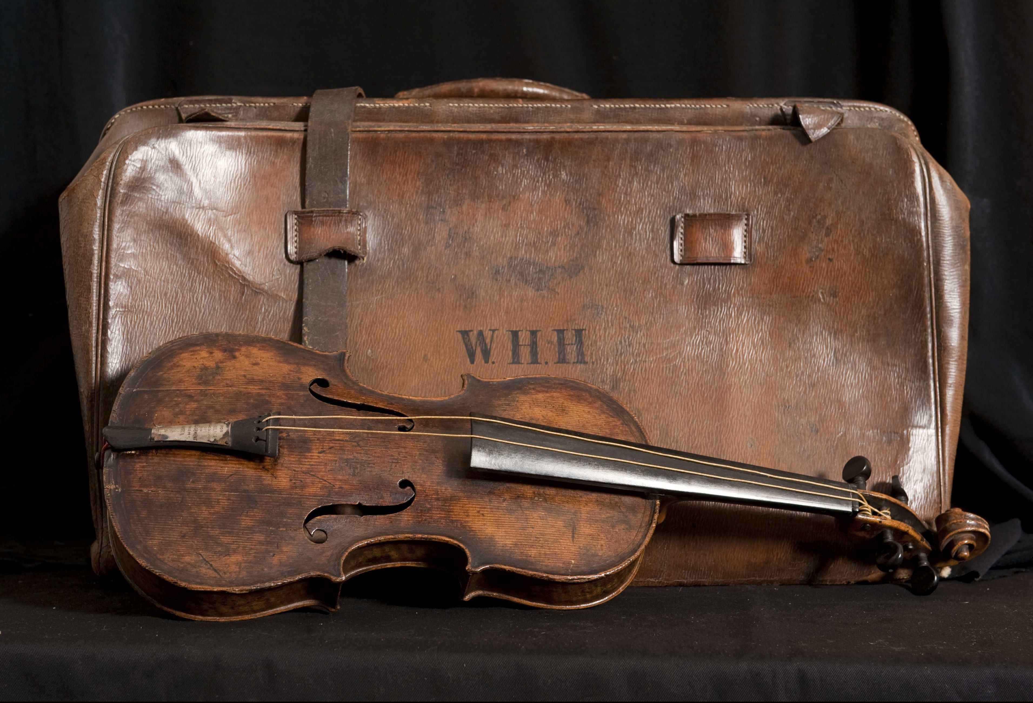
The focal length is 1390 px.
Q: Before I do anything, I need to know how wide the leather strap is. In inches, please. A rough figure will do.
A: 1
Q: Can u tell how long the leather loop on case located at (712,237) is
In inches, please. A rough figure will do.
A: 2
